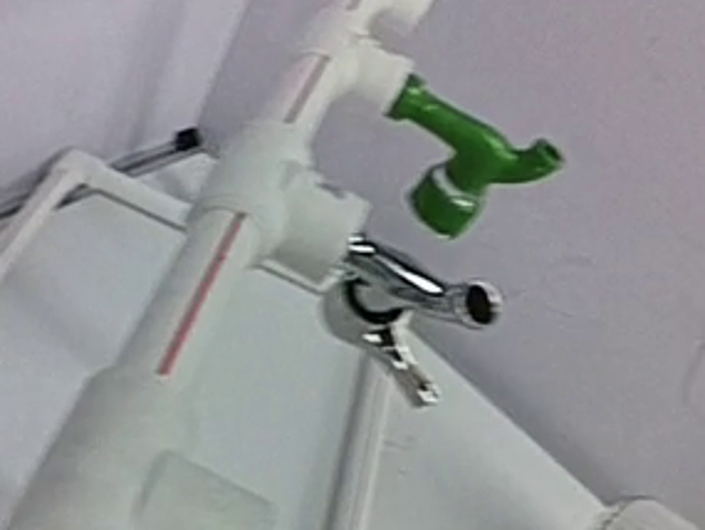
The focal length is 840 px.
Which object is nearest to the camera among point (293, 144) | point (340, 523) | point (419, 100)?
point (293, 144)

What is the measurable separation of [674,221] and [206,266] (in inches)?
24.58

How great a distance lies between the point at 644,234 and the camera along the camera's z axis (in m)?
0.800

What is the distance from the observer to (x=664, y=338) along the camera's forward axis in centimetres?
82.1

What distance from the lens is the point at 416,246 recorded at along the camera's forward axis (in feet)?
3.154

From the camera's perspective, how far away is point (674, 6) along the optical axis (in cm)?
71.3

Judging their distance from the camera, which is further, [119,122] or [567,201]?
[119,122]

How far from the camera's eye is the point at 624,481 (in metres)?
0.897

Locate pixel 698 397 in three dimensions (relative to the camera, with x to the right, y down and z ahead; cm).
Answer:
(35.8, 13.0, 81.6)

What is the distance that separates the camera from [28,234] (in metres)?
0.774

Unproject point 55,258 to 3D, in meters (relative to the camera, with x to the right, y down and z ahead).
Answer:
(-0.287, -0.010, 0.786)

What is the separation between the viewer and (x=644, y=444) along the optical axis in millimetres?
869

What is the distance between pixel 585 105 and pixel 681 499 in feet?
1.440

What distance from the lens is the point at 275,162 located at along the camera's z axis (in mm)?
317

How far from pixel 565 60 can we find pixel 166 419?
26.47 inches

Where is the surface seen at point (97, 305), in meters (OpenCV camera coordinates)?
(-0.238, 0.035, 0.766)

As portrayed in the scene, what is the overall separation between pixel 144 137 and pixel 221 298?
2.547ft

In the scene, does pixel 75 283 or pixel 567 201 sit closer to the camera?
pixel 75 283

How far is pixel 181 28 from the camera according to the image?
897 millimetres

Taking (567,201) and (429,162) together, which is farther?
(429,162)

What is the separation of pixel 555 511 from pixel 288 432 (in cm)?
30.0

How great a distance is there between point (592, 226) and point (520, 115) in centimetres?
13.3

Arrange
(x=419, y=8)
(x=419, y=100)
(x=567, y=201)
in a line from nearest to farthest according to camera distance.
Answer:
(x=419, y=100) → (x=419, y=8) → (x=567, y=201)
